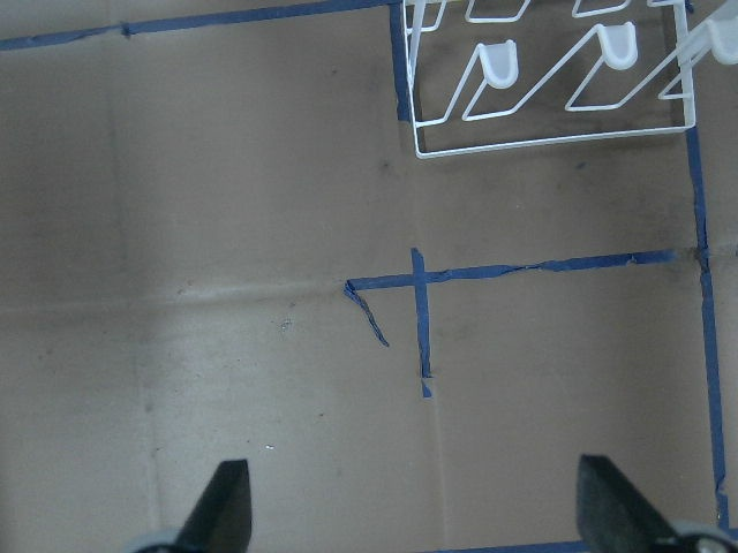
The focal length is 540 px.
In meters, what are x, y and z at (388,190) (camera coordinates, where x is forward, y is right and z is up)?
(0.458, 0.014, 0.073)

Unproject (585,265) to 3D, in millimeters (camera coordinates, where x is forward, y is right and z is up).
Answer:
(454, 181, 9)

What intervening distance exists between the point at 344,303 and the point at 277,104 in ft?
0.59

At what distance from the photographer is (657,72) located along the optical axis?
0.45m

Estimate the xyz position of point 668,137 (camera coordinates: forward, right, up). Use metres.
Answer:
(0.450, 0.249, 0.117)

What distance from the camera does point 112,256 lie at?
0.47 meters

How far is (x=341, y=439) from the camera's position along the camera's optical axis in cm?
46.4

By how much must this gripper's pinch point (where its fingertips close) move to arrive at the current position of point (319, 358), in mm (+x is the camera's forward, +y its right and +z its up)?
(303, -56, -14)

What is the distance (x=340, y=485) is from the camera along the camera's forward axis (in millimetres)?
464

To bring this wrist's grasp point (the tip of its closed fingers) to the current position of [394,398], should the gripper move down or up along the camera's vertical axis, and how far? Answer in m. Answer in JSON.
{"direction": "down", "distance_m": 0.047}

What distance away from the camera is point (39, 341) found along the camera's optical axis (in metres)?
0.47

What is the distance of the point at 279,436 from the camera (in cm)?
46.5

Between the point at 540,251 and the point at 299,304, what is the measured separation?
211 millimetres

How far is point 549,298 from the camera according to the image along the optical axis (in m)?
0.46

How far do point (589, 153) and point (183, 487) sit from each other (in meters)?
0.45

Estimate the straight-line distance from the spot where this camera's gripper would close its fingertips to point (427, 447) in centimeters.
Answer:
31.6

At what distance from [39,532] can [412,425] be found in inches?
13.64

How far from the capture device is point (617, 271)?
453 mm

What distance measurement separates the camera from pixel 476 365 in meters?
0.46

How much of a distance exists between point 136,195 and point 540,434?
404 mm

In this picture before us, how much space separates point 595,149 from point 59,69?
0.47 meters

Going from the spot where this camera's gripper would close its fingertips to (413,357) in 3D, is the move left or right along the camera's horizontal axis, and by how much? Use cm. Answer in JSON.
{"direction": "right", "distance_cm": 2.4}
